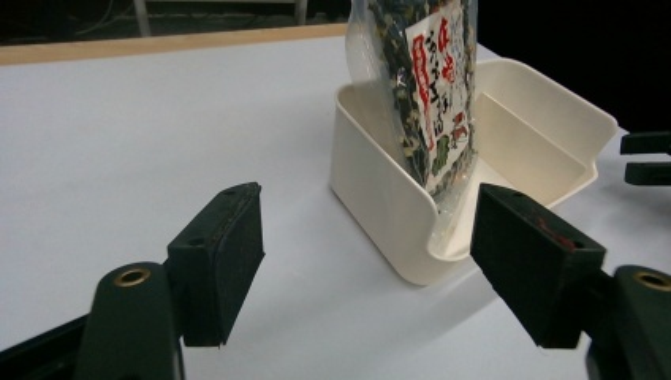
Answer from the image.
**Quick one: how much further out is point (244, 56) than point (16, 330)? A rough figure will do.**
253 mm

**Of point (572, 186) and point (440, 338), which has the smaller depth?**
Point (440, 338)

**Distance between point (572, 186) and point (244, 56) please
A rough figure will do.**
393 mm

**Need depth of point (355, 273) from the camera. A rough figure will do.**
252 mm

